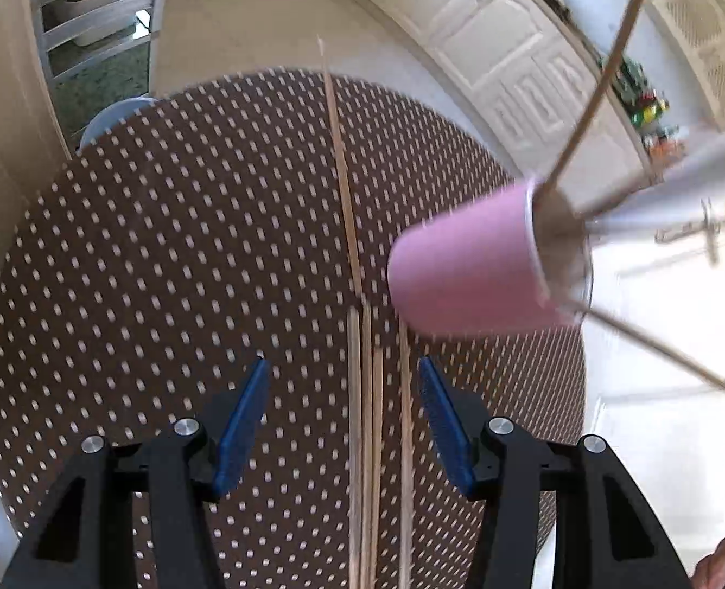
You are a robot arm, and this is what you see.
1. Is the point at (x=541, y=344) out past 540 mm from the camera? Return a boolean.
false
2. Is the point at (x=91, y=412) less than 200 mm from the camera? Return a boolean.
true
3. Give me the depth of the point at (x=571, y=179). Use mm.
Its depth is about 1420 mm.
4. Which is the far one, the point at (x=279, y=216) or the point at (x=404, y=13)?
The point at (x=404, y=13) is more distant.
5. Distance of the point at (x=571, y=179) relative to the point at (x=404, y=13), in mm?
Somewhere around 1258 mm.
6. Is the point at (x=586, y=256) less than 100 mm from the camera? Return a boolean.
false
7. Compute the depth of the point at (x=377, y=388) in camera coordinates. Use mm.
210 mm, roughly.
8. Can you measure the point at (x=586, y=256) to the point at (x=541, y=344), in mm?
It's about 166 mm.
